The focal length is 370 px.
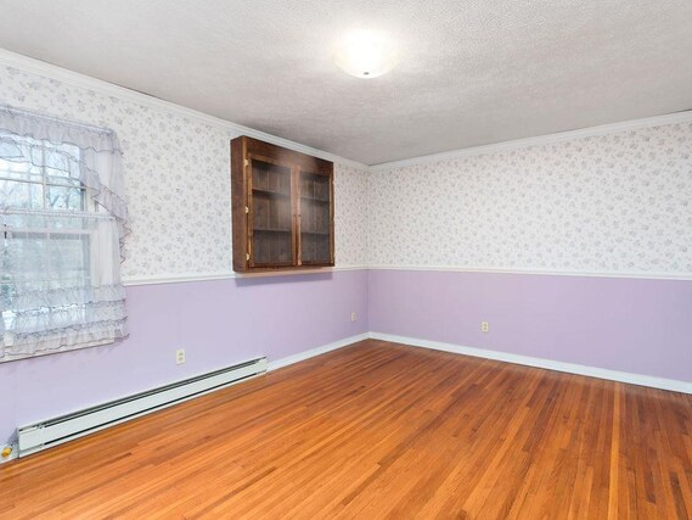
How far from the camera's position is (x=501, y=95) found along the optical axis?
271 cm

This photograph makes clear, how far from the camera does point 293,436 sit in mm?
2448

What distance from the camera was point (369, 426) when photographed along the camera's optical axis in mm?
2556

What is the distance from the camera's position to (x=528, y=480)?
6.31ft

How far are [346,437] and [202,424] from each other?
104 cm

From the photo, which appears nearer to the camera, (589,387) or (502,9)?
(502,9)

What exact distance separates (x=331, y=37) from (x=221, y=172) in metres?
1.78

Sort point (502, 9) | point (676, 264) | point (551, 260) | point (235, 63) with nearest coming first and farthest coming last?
point (502, 9) → point (235, 63) → point (676, 264) → point (551, 260)

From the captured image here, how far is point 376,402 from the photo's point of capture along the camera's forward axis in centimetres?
296

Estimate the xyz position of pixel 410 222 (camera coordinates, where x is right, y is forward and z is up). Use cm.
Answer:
(83, 470, 48)

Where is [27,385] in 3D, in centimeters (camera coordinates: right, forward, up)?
(-195, 235, -77)

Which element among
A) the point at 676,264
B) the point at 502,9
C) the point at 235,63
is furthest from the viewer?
the point at 676,264

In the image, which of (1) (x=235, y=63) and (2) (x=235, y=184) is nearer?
(1) (x=235, y=63)

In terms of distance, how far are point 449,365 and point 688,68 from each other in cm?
301

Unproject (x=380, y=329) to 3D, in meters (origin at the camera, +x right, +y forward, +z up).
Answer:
(0.47, 5.01, -0.94)

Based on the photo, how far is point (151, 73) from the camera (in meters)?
2.49

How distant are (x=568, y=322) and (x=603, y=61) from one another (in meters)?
2.36

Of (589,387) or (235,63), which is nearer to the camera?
(235,63)

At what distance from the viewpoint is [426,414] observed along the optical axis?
2717 mm

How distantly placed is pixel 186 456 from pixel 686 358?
393cm

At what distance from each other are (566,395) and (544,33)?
106 inches

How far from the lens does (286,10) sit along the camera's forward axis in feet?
5.90

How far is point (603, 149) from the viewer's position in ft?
10.9
